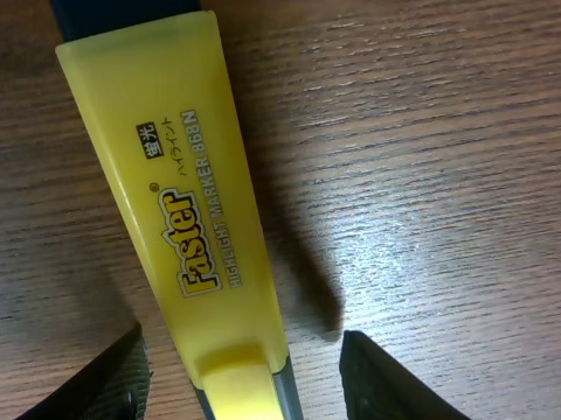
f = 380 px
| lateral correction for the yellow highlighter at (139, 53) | Left |
